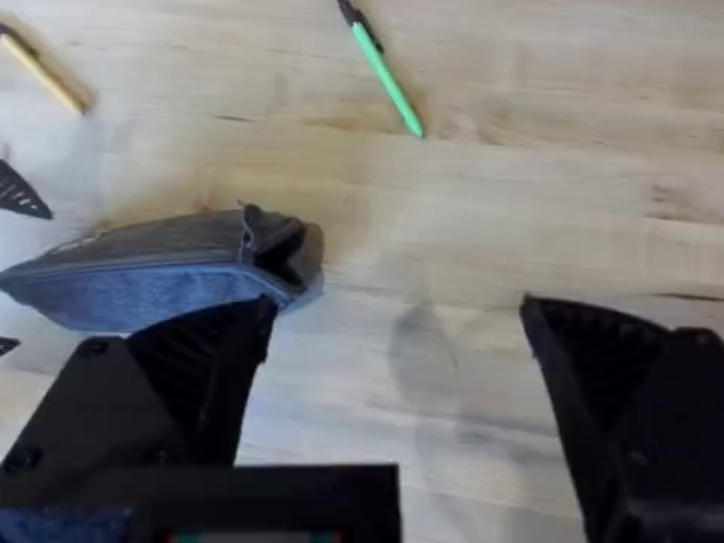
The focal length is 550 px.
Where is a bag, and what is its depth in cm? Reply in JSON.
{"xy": [147, 272], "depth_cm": 39.4}
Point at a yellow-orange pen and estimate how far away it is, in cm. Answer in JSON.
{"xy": [2, 30], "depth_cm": 52.3}
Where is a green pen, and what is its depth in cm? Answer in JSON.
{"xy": [364, 36], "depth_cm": 47.4}
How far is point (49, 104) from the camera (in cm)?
51.7
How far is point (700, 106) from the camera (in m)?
0.444
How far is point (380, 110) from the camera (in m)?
0.477
